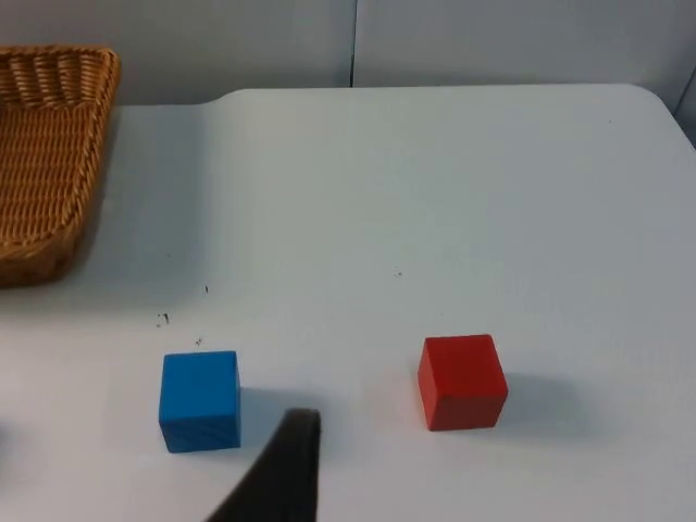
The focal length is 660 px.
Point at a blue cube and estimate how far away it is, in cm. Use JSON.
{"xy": [199, 398], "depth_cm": 43.0}
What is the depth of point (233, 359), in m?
0.452
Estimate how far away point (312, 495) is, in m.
0.092
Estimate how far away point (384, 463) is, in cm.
45.8
